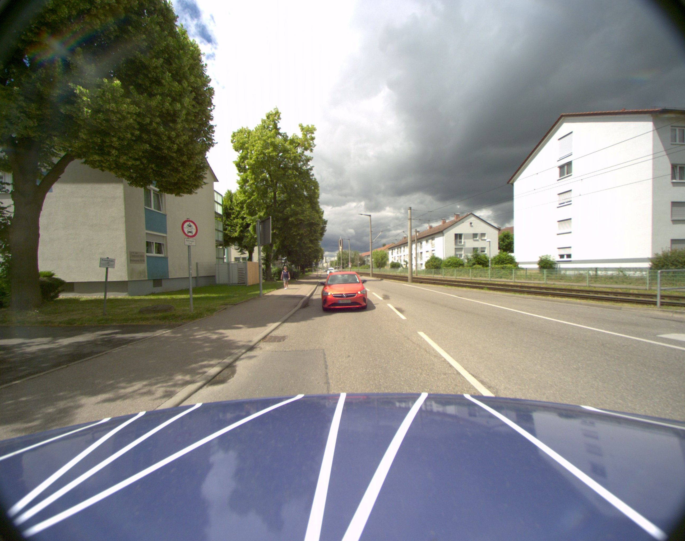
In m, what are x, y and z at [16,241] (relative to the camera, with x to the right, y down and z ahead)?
(-10.00, -0.98, 7.36)

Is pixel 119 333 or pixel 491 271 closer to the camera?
pixel 119 333

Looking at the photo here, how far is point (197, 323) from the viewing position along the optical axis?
7.32m

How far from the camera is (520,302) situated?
10060mm

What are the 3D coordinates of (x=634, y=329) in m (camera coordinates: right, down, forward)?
(6.89, 1.34, 5.71)

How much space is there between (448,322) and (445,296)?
5870mm

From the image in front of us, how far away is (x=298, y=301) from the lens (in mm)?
11854

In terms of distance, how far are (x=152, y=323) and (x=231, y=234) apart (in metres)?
25.2

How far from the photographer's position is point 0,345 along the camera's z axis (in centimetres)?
544

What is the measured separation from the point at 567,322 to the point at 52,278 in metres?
18.6

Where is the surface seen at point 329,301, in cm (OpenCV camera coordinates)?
(-49, 101, 848)

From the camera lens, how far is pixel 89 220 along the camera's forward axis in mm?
11669

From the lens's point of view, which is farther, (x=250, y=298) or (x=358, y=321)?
(x=250, y=298)

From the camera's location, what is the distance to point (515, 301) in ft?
34.0

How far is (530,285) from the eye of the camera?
18958 mm

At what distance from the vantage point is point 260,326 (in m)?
7.28

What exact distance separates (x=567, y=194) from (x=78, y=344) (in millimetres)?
34364

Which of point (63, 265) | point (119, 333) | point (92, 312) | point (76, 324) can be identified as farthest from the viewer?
point (63, 265)

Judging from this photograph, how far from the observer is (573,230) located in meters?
22.8

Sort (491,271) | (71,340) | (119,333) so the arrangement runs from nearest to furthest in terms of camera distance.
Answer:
(71,340) < (119,333) < (491,271)

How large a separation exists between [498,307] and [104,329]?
12.8 m

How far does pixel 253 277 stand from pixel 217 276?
8.99 ft

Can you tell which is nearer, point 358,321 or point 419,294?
point 358,321
